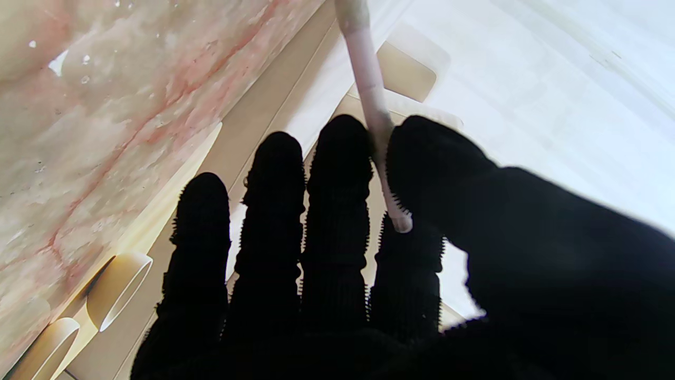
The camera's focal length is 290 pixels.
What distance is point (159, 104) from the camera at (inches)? Measured from the camera, point (159, 104) is 11.5 in away.
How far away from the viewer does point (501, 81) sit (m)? Point (501, 81) appears at a camera distance of 0.534 m.
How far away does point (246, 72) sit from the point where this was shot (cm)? From the viewpoint of this photo, point (246, 72) is 43.1 cm away.
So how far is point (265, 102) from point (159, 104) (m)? Point (159, 104) lies at a distance from point (265, 102) of about 0.224 m.
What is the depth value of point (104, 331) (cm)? The estimated depth of point (104, 331) from the camera is 44.3 cm.
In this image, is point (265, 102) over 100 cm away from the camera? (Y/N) N
